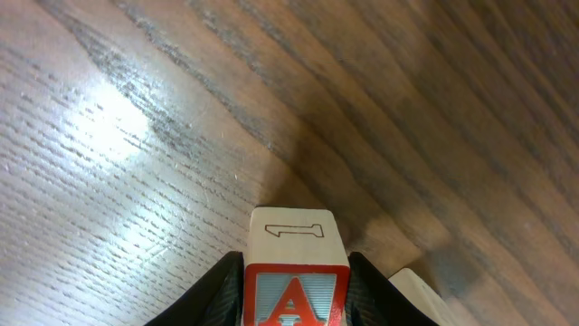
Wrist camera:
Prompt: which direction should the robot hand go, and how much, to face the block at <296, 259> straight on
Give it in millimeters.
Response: 2 to the right, 12 up

